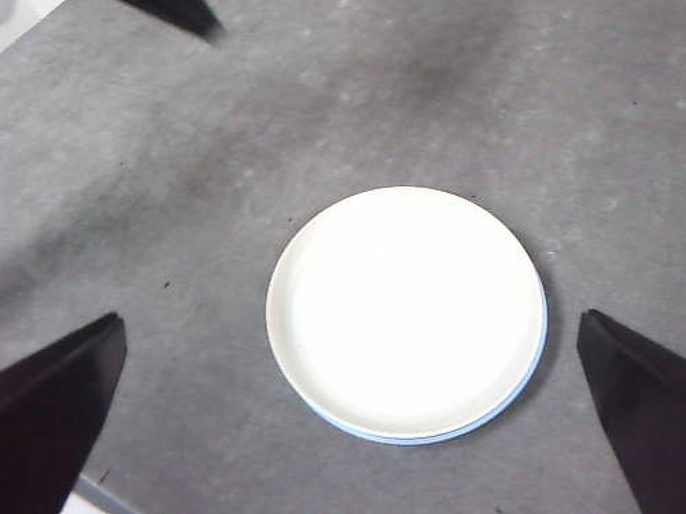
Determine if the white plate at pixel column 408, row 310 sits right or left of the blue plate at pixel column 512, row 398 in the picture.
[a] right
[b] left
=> b
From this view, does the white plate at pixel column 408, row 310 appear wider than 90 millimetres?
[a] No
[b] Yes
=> b
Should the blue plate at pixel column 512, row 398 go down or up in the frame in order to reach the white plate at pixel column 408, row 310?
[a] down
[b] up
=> b
